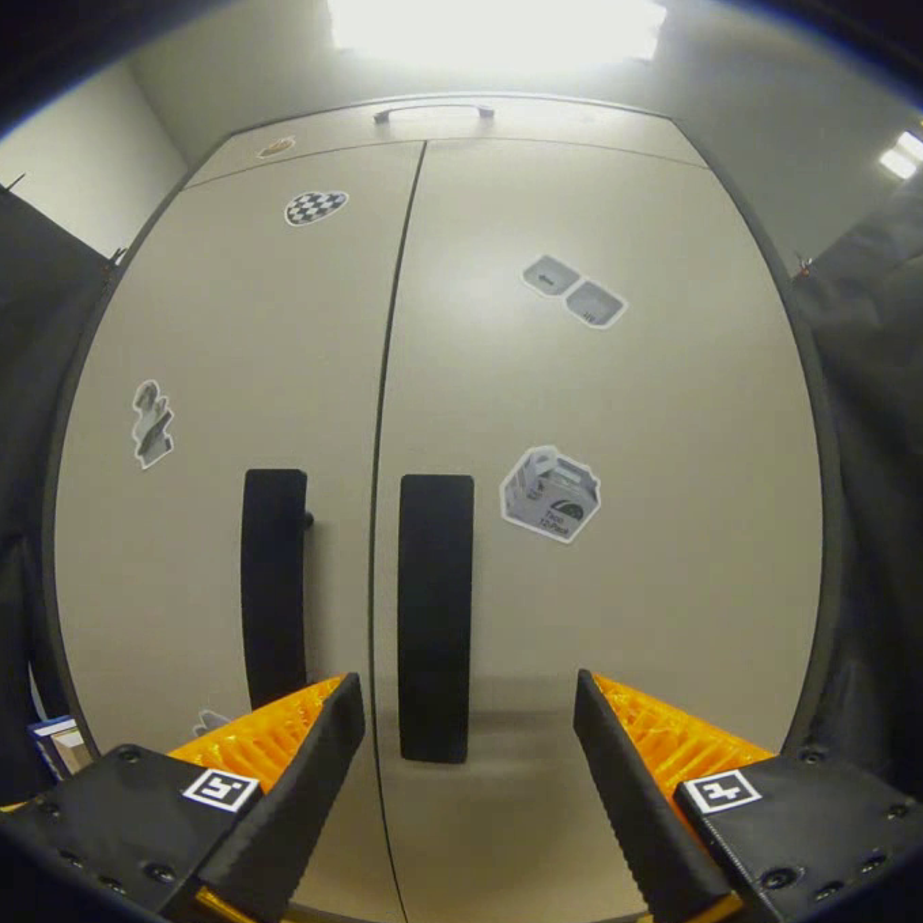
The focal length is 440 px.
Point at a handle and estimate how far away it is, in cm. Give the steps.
Position in the image: (437, 498)
Edges: (397, 617), (469, 619)
Apparent size = √((469 − 397)² + (619 − 617)²) = 72 px
Real size ≈ 3.0 cm
Depth = focal length × real size / apparent size = 440 × 3.0 / 72 = 18.3 cm
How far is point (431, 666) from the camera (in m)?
0.174
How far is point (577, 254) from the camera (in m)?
0.229
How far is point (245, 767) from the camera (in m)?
0.076
